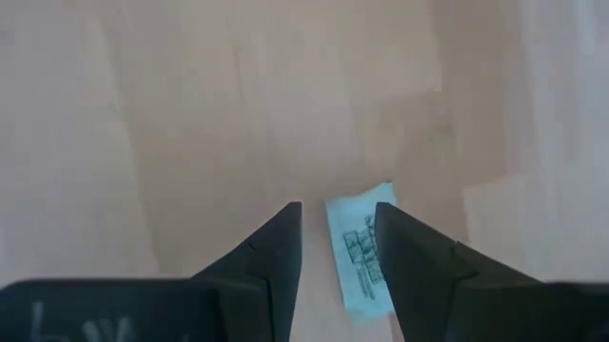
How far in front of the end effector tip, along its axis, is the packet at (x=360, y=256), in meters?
0.018 meters
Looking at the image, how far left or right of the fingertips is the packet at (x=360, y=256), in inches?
right: 0.5 inches
